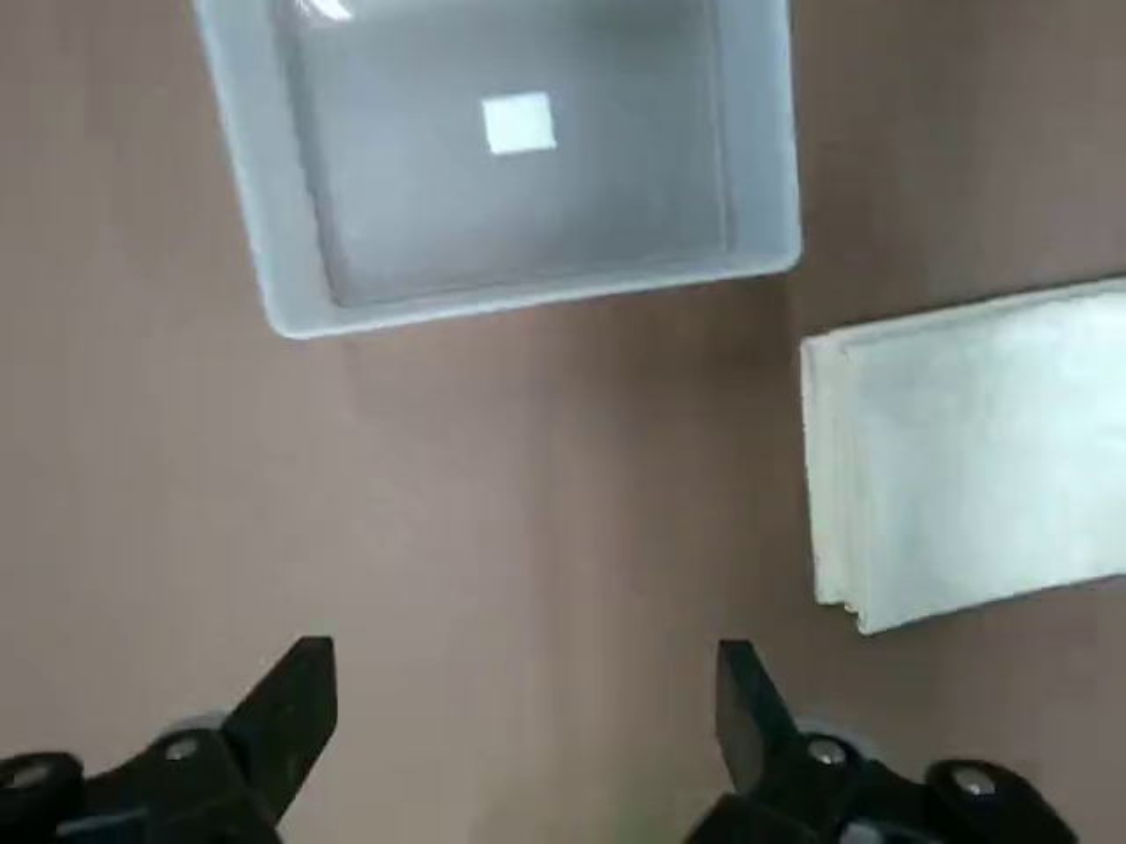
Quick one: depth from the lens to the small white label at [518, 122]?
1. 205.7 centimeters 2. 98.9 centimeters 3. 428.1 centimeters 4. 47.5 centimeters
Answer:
4.
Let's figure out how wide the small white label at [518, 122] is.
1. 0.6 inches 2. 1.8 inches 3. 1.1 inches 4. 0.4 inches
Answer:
2.
